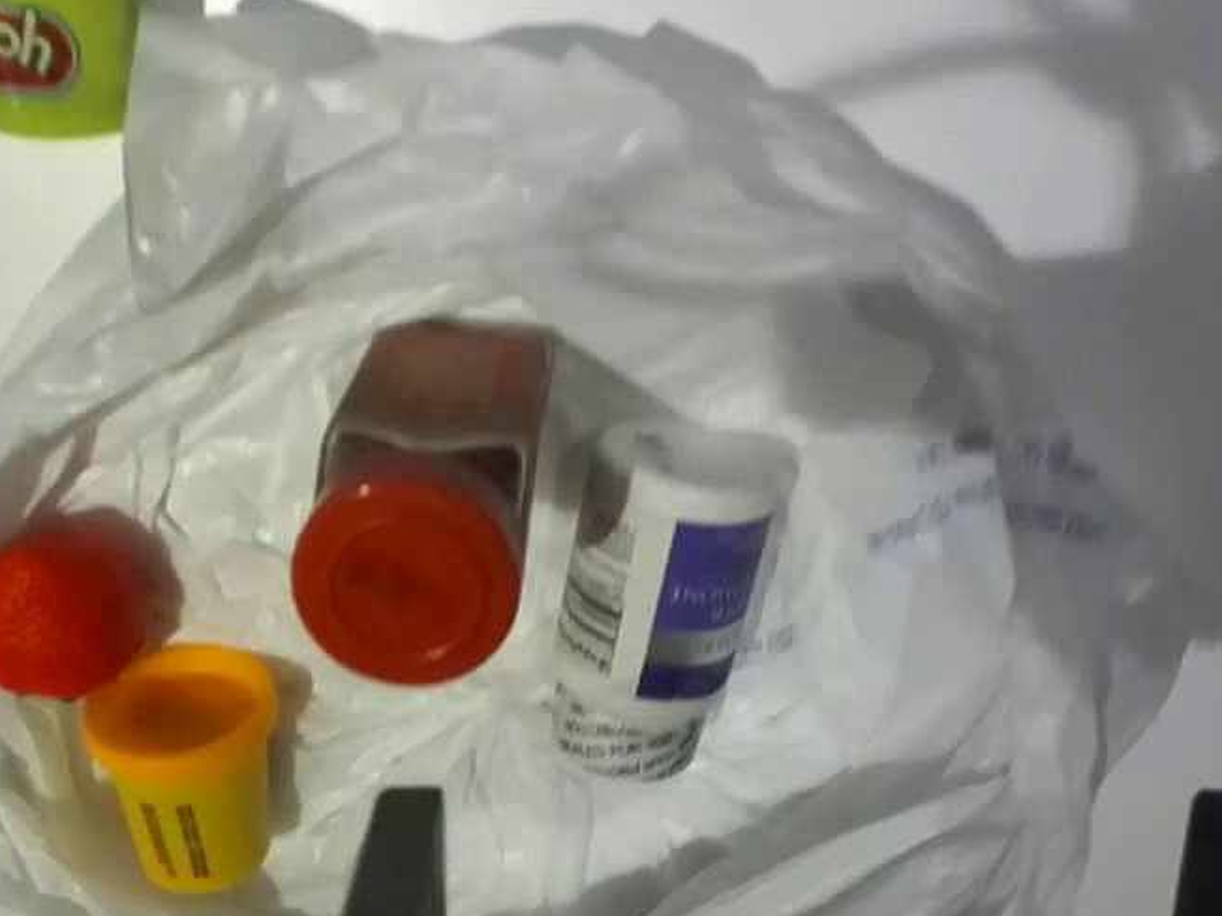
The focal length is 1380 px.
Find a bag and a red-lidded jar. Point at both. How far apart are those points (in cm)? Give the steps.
Bag: at (564, 181), depth ≈ 27.1 cm
Red-lidded jar: at (413, 537), depth ≈ 25.5 cm
Offset in the image plane ≈ 7.7 cm
Depth offset = 27.1 - 25.5 = 1.6 cm
Straight-line distance = √(offset in the image plane² + depth offset²) = √(7.7² + 1.6²) = 7.9 cm
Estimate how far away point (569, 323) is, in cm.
32.2
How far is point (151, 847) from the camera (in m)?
0.38
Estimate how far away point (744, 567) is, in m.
0.33
